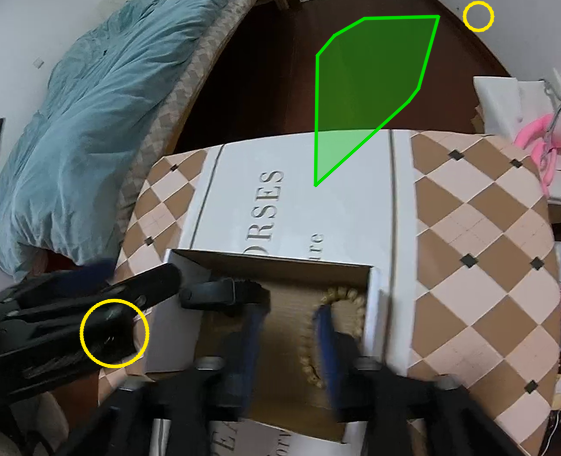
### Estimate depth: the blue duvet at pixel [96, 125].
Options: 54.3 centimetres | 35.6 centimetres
35.6 centimetres

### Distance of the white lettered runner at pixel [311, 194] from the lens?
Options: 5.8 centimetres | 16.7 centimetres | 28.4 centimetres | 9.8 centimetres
28.4 centimetres

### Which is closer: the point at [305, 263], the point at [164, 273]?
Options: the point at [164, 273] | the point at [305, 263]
the point at [164, 273]

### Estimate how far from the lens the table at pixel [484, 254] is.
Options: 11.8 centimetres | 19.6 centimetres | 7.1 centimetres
19.6 centimetres

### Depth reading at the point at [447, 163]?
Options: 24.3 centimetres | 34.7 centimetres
24.3 centimetres

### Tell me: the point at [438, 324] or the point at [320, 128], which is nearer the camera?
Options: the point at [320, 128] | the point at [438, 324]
the point at [438, 324]

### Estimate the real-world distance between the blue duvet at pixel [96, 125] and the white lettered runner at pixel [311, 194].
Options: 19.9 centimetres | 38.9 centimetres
38.9 centimetres

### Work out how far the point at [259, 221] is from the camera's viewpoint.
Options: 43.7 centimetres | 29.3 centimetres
29.3 centimetres

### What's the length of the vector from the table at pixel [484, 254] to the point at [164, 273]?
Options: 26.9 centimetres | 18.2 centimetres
26.9 centimetres

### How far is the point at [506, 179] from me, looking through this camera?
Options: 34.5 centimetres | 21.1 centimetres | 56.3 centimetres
21.1 centimetres

